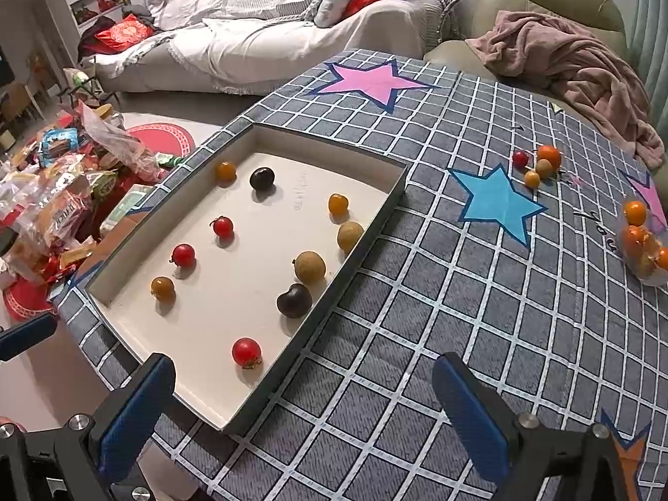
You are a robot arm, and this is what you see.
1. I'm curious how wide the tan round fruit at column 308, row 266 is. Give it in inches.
around 1.0 in
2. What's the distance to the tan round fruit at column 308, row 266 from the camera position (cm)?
around 24.9 cm
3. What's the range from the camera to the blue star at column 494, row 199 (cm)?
around 29.3 cm
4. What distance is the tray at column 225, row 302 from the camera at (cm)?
around 26.3 cm
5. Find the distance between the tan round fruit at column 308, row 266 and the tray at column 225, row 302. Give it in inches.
around 3.2 in
